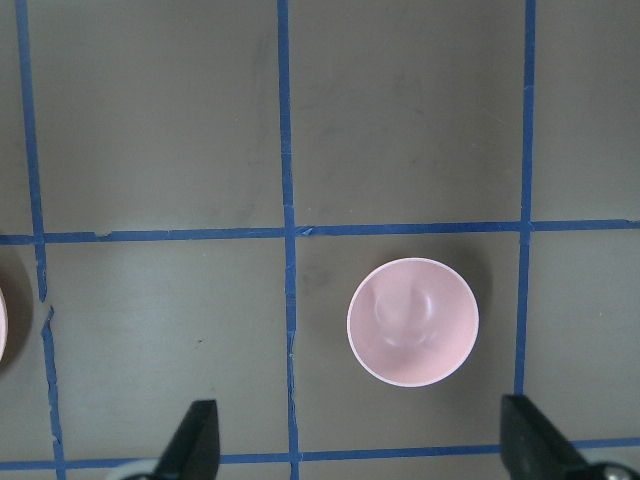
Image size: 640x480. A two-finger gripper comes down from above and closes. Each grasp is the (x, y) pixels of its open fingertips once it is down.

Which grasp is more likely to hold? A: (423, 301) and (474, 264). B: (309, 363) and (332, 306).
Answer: A

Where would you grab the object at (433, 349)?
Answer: [[368, 388], [395, 334]]

